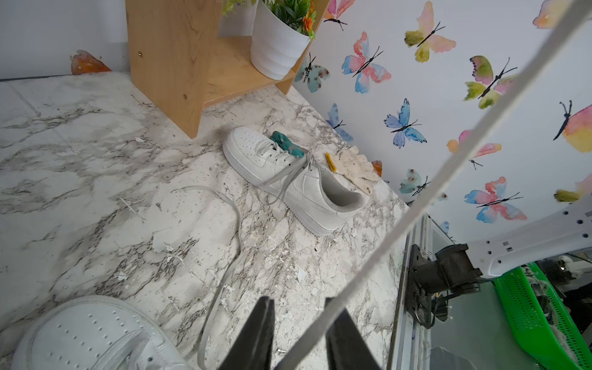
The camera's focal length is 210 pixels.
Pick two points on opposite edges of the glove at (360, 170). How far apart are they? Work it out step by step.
Real size ≈ 16.1 cm
Edge pixels: (337, 154), (377, 181)
Size in the image = √((377 − 337)² + (181 − 154)²) = 48 px
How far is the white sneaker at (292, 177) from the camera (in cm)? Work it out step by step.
Real size ≈ 26.6 cm
Edge pixels: (232, 129), (346, 221)
Size in the image = √((346 − 232)² + (221 − 129)²) = 146 px
Depth = focal length × real size ÷ size in the image = 210 × 26.6 ÷ 146 = 38.3 cm
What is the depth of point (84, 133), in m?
0.30
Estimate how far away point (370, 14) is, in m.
0.59
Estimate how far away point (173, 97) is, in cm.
35.9
